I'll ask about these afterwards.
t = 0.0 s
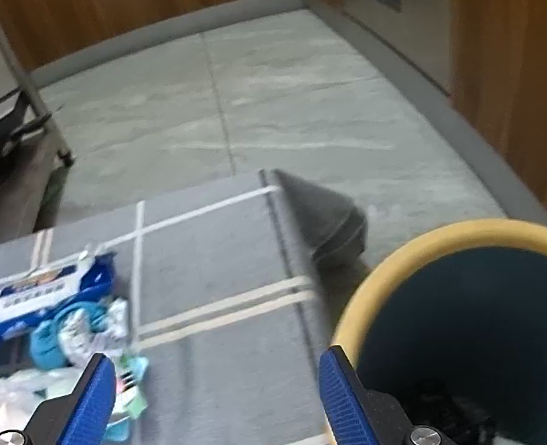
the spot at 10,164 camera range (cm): 81.8
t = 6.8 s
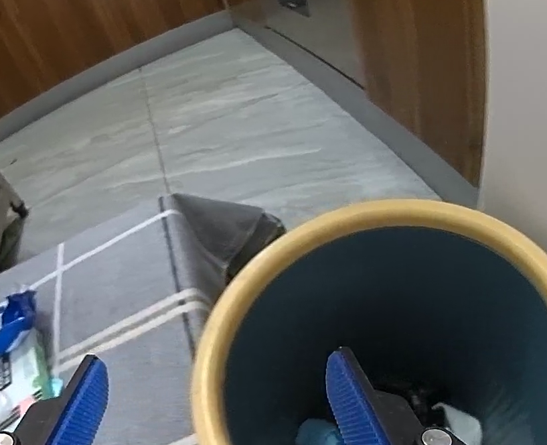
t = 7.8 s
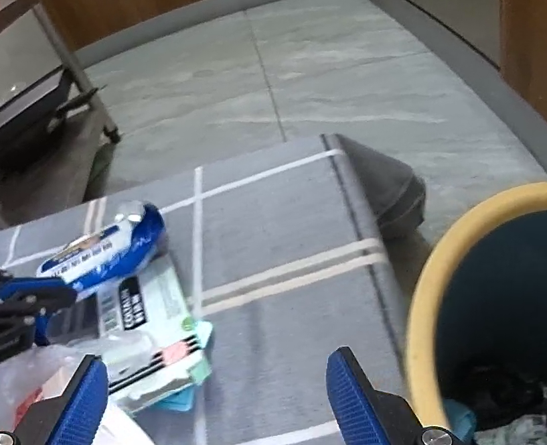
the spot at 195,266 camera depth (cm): 34.0
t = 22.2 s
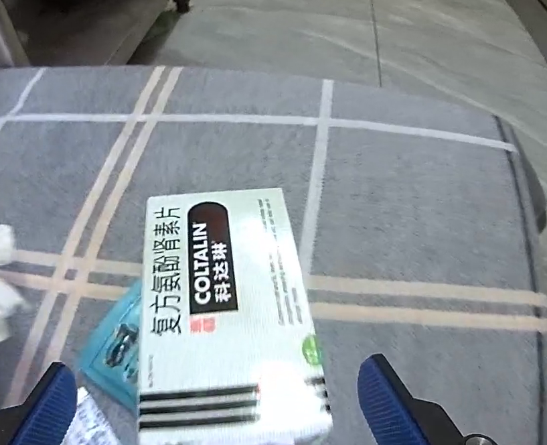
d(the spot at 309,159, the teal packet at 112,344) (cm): 15.4
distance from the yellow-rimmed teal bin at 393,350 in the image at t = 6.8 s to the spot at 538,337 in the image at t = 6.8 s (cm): 16.9
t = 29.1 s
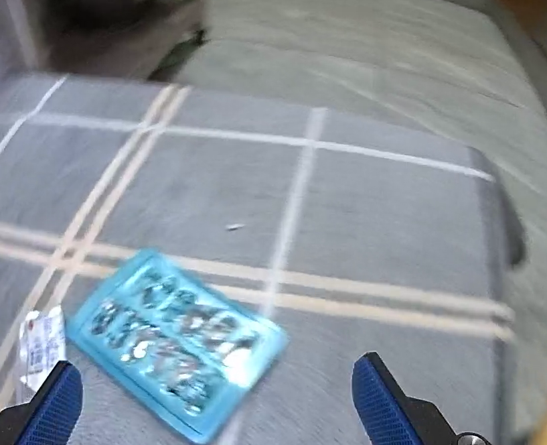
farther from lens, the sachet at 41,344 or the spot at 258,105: spot at 258,105
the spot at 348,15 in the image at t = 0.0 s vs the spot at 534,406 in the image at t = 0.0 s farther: spot at 348,15 in the image at t = 0.0 s
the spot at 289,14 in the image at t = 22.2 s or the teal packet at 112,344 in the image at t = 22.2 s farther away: spot at 289,14 in the image at t = 22.2 s
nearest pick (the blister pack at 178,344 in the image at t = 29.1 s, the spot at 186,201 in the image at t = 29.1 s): blister pack at 178,344 in the image at t = 29.1 s
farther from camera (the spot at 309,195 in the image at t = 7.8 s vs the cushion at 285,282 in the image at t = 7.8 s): spot at 309,195 in the image at t = 7.8 s
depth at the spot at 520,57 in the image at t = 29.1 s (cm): 100.3
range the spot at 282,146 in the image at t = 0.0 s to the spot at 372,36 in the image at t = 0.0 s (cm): 43.6
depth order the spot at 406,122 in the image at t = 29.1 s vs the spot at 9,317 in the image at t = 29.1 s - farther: spot at 406,122 in the image at t = 29.1 s
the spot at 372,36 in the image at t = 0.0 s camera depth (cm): 99.7
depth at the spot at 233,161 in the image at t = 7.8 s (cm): 42.3
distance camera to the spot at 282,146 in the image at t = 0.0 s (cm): 86.2
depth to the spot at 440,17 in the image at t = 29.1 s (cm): 116.7
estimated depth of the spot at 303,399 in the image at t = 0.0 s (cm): 25.4
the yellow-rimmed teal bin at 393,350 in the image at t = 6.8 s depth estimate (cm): 38.8
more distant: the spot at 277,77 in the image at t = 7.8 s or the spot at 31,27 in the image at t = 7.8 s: spot at 31,27 in the image at t = 7.8 s
